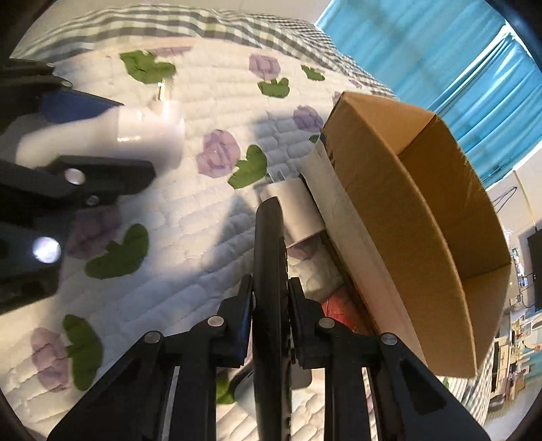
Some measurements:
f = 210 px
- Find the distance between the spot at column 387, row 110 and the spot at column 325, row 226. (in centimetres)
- 13.1 cm
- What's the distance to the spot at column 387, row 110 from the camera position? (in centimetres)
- 15.4 cm
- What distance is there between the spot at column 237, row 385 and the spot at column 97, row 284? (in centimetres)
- 10.8 cm
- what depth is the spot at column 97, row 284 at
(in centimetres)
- 9.1 cm
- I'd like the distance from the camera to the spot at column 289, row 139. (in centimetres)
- 20.2 cm
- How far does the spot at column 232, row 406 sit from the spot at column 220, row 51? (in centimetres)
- 27.9 cm
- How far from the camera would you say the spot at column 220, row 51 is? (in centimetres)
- 13.2 cm
